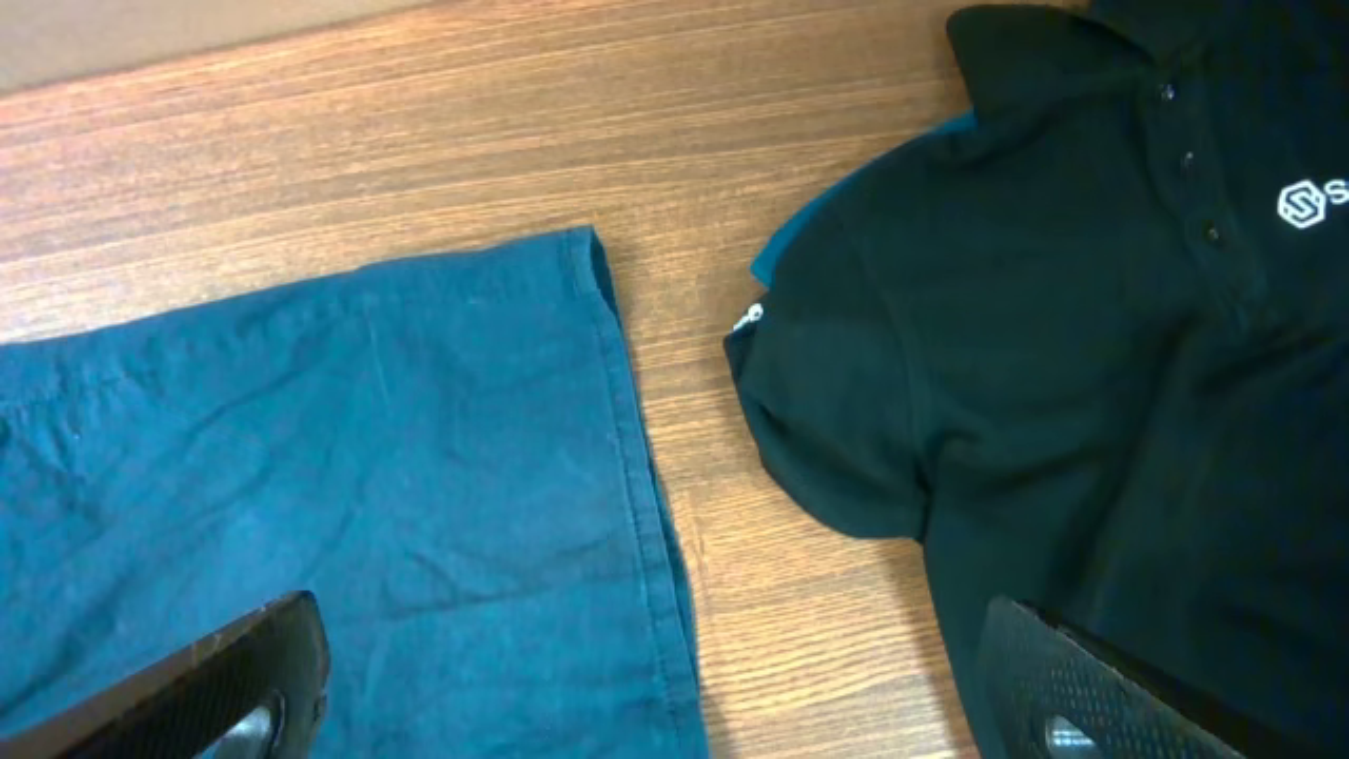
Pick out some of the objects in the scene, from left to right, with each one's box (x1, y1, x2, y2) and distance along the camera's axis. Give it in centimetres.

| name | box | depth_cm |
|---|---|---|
| blue cloth | [0, 230, 708, 757] | 31.2 |
| black polo shirt | [727, 0, 1349, 755] | 30.5 |
| blue cloth | [750, 112, 978, 287] | 32.8 |

